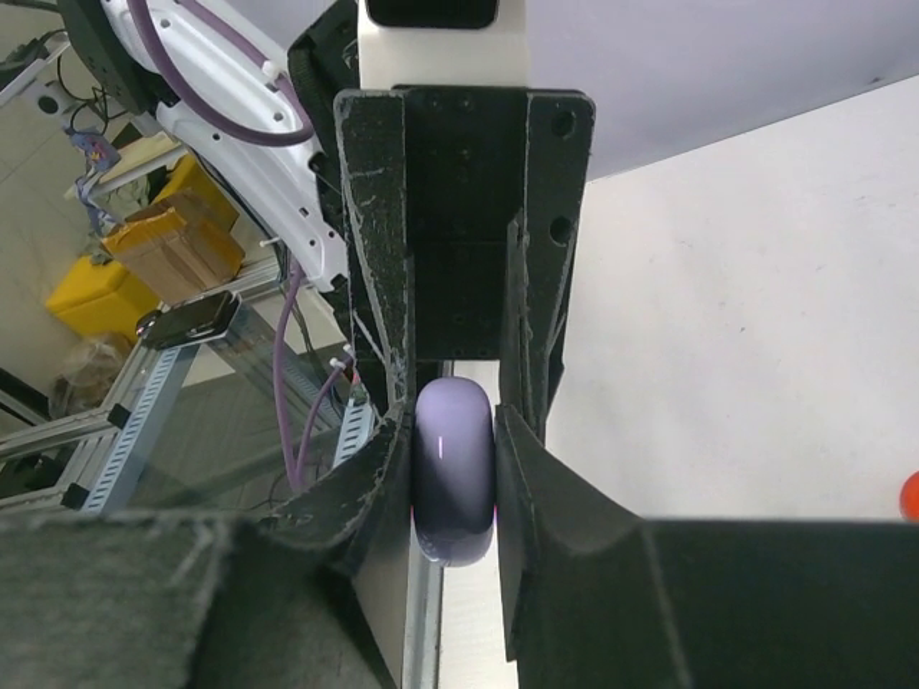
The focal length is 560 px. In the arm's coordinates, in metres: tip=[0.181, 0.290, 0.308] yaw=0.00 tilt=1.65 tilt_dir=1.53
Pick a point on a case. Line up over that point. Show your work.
Case: pixel (454, 481)
Where the gripper would land: (456, 414)
Gap right in the image ≈ 0.003 m
Gap up in the image ≈ -0.026 m
Image right, in the arm's axes = (cos(yaw), sin(yaw)) = (cos(0.00), sin(0.00)) = (1.000, 0.000)
Image up, in the arm's axes = (-sin(yaw), cos(yaw)) = (0.000, 1.000)
Move = gap right × image right + gap up × image up = 0.003 × (1.000, 0.000) + (-0.026) × (0.000, 1.000) = (0.003, -0.026) m
New position = tip + move = (0.181, 0.290) + (0.003, -0.026) = (0.184, 0.264) m
Distance to move = √(0.003² + (-0.026)²) = 0.026 m
Lined up already (within 0.02 m)? 0.026 ≥ 0.02, so no
